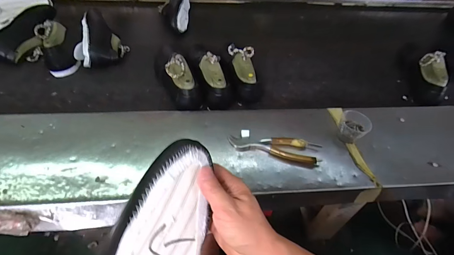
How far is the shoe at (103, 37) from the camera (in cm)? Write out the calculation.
Edges: (91, 9), (91, 67)
Real span parallel to the image plane: about 18.9 cm
Span in the image = 67 - 9 = 58 px
Focal length: about 260 px
Distance = focal length * real span / span in the image = 260 * 18.9 / 58 = 84.7 cm
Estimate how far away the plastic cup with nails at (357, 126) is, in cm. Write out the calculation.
Edges: (337, 126), (372, 126)
Real span parallel to the image plane: about 7.8 cm
Span in the image = 372 - 337 = 35 px
Distance = focal length * real span / span in the image = 260 * 7.8 / 35 = 57.9 cm
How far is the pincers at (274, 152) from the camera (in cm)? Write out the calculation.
Edges: (228, 138), (321, 160)
Real span parallel to the image plane: about 20.4 cm
Span in the image = sqrt((321 - 228)^2 + (160 - 138)^2) = 96 px
Distance = focal length * real span / span in the image = 260 * 20.4 / 96 = 55.2 cm
